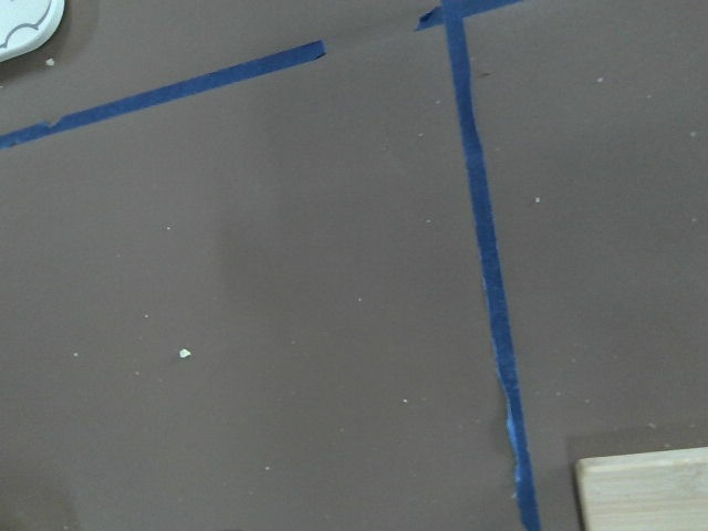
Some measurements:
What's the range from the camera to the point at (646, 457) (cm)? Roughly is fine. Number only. 25
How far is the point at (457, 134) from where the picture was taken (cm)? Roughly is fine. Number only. 28
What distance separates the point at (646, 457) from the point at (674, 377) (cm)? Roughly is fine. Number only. 4
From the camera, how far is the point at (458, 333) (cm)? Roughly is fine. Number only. 28
